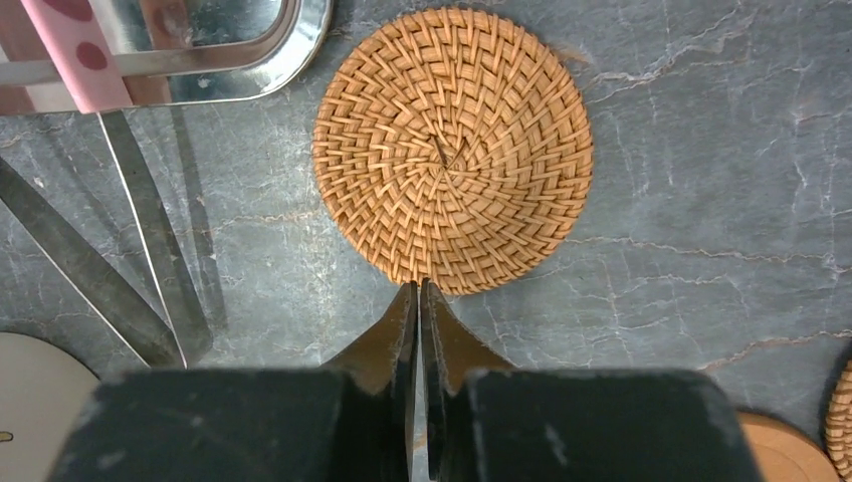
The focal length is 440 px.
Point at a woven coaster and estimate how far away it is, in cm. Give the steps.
Position in the image: (453, 136)
Endpoints: (369, 38), (538, 263)
Apparent size = √((538 - 369)² + (263 - 38)²) = 281 px
Physical size ≈ 9.9 cm
Distance from the camera = focal length × physical size / apparent size = 440 × 9.9 / 281 = 15.5 cm
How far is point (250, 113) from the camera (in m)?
0.162
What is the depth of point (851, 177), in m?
0.142
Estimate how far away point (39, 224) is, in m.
0.180
